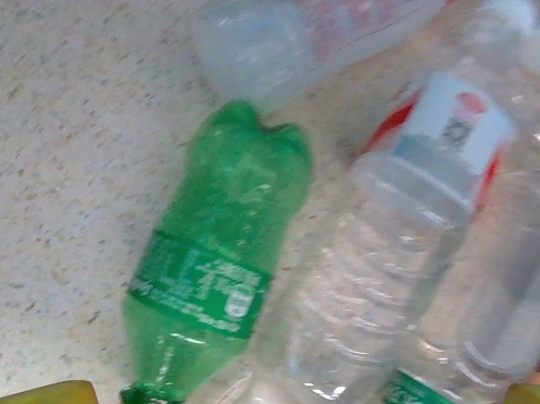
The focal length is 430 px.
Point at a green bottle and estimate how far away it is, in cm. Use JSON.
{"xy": [201, 281], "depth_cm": 17.5}
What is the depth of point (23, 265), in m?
0.222
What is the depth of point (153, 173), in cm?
23.3
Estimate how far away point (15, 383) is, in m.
0.218
